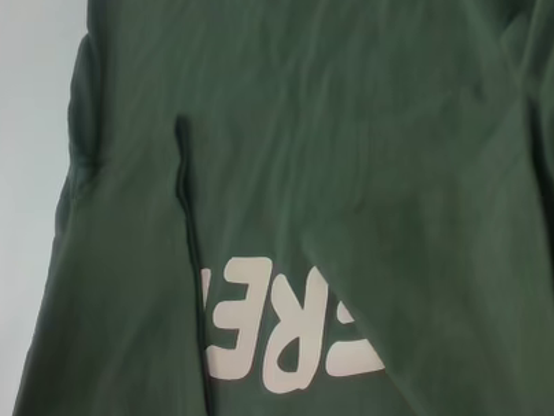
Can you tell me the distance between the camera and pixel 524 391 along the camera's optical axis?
0.233 m

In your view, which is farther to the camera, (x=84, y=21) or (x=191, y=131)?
(x=84, y=21)

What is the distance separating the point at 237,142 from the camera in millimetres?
409

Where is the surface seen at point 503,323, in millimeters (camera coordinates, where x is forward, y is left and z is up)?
(246, -67, -34)

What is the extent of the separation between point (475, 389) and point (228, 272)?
0.153 m

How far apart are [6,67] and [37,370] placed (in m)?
0.400

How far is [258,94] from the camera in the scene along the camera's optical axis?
0.410 meters

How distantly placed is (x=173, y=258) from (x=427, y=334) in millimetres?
173

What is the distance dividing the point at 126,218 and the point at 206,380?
134 mm

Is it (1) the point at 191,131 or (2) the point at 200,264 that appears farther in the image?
(1) the point at 191,131

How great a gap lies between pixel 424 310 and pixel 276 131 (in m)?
0.141

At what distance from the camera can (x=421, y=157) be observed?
30.3 centimetres

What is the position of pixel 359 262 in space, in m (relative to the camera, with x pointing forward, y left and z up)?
(0.308, -0.031, -0.020)

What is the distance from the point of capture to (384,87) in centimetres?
33.5

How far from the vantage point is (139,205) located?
455mm

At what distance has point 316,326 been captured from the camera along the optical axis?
1.036 ft

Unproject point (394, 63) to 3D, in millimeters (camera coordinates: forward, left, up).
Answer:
(336, -48, 59)

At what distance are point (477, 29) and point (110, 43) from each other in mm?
353

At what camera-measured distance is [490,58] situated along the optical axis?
28.8 cm

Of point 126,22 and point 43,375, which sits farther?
point 126,22

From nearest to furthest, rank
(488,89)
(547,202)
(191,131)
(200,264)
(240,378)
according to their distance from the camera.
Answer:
1. (547,202)
2. (488,89)
3. (240,378)
4. (200,264)
5. (191,131)

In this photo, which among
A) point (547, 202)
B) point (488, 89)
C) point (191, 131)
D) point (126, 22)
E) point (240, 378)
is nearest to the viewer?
point (547, 202)

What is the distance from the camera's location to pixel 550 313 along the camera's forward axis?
0.761 feet
